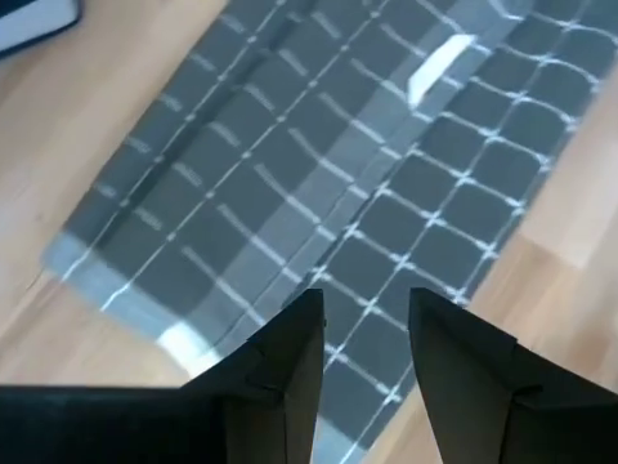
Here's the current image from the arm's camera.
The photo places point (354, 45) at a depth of 26.4 centimetres.
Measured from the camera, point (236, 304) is 23.4 centimetres away.
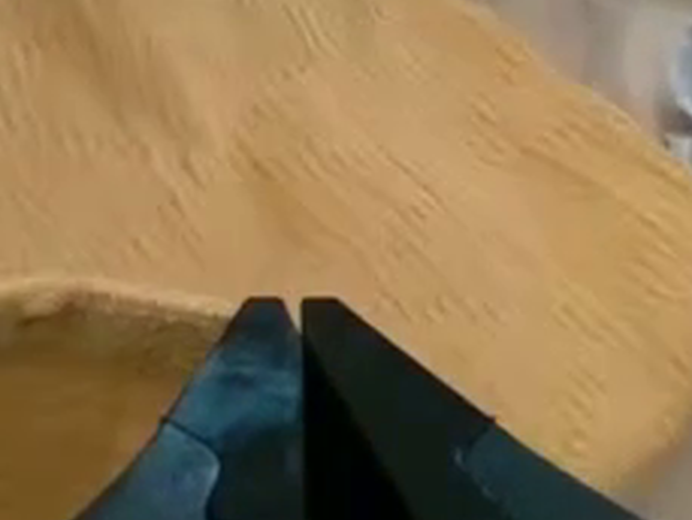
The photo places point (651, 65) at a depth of 42.9 centimetres.
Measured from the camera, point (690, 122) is 40.4 centimetres away.
